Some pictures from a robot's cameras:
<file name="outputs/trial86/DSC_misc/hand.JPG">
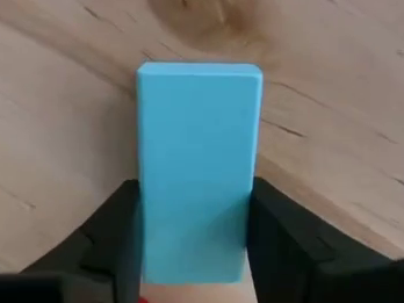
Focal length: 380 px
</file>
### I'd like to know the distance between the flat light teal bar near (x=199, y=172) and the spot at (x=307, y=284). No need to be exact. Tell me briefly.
They're about 0.04 metres apart.

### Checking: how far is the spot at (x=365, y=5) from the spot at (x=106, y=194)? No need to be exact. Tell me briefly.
Around 0.09 metres, point to point.

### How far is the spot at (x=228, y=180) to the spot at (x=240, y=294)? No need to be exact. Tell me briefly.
Somewhere around 0.05 metres.

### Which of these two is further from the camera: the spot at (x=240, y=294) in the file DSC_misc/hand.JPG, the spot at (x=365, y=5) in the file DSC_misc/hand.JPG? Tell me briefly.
That's the spot at (x=240, y=294) in the file DSC_misc/hand.JPG.

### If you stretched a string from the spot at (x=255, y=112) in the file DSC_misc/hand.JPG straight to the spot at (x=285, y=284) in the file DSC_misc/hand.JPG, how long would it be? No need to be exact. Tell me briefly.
0.04 metres

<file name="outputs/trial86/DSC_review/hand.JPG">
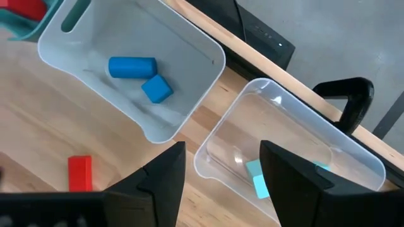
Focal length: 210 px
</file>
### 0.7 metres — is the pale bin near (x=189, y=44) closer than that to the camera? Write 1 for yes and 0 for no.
1

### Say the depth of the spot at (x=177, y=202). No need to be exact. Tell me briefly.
It's about 0.09 metres away.

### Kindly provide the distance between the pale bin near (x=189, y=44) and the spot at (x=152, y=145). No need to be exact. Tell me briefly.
Approximately 0.17 metres.

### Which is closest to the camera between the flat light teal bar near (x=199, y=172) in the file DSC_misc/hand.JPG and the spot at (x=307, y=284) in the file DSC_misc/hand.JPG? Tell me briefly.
That's the spot at (x=307, y=284) in the file DSC_misc/hand.JPG.

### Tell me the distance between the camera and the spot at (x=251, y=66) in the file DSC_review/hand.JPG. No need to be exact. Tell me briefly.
I'd estimate 0.30 metres.

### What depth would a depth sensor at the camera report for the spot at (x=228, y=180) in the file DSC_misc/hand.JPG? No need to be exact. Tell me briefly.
Roughly 0.10 metres.

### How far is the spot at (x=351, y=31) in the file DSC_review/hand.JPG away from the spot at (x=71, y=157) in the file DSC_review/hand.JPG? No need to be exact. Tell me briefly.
That's roughly 1.39 metres.

